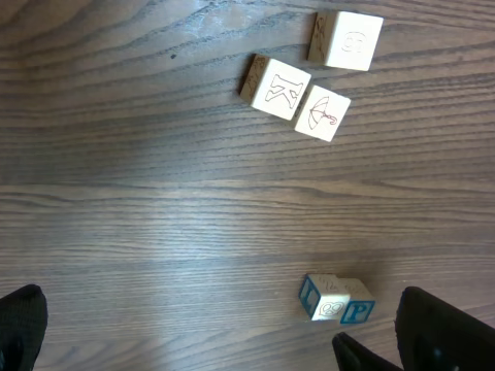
To grasp the pale block at pixel x=273, y=89, the gripper must open about 1.4 inches.
The pale block at pixel x=273, y=89 appears at a camera distance of 7.9 inches.
